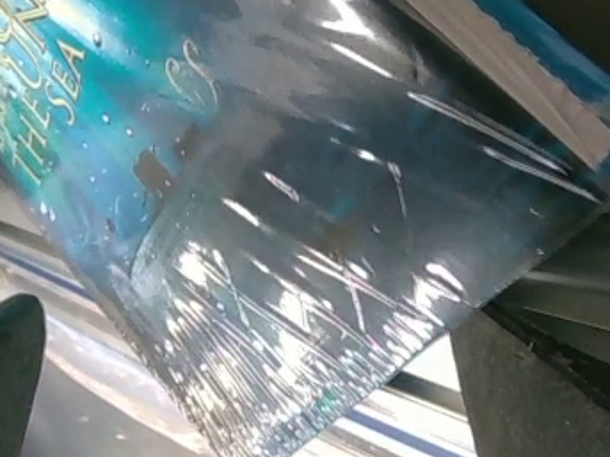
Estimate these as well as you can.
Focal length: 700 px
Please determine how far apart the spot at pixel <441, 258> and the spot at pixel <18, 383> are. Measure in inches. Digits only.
3.2
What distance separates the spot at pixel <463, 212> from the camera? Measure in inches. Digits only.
4.2
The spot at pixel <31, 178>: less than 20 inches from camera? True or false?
True
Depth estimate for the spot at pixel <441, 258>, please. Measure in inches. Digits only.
4.4
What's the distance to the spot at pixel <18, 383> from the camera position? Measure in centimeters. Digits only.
12.7
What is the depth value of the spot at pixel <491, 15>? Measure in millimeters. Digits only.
97
